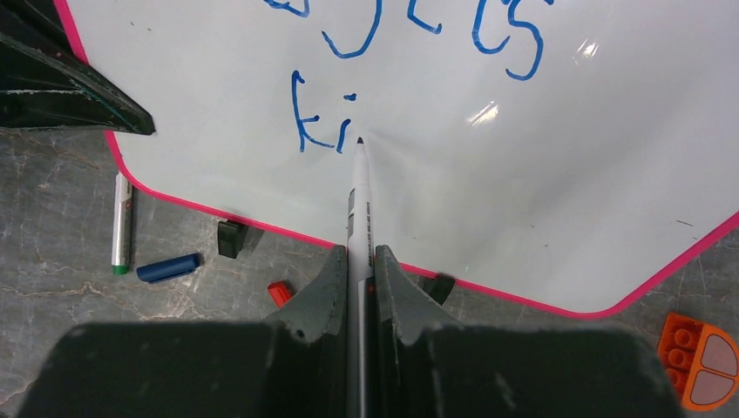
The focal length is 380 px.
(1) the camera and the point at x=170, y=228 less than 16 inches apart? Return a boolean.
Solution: True
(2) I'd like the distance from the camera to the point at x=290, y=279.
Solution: The depth is 11.3 inches.
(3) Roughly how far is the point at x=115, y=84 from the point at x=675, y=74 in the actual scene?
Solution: That's roughly 10.5 inches.
